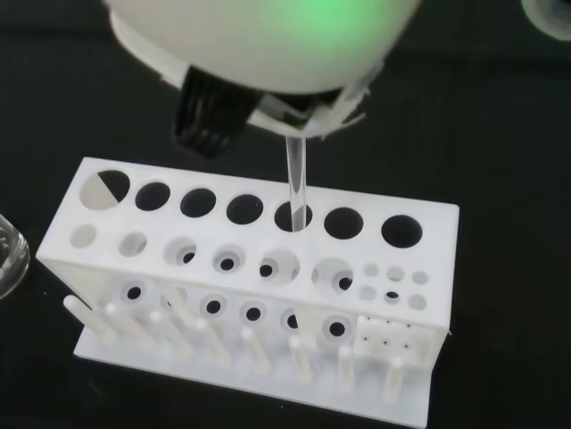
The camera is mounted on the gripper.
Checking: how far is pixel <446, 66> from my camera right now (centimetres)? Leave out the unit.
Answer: 47
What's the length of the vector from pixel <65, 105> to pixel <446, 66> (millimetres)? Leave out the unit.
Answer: 339
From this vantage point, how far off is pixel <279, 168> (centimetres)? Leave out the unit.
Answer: 44
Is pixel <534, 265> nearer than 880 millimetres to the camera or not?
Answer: Yes.
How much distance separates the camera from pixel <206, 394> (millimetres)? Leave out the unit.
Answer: 351
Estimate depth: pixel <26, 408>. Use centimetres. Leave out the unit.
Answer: 36
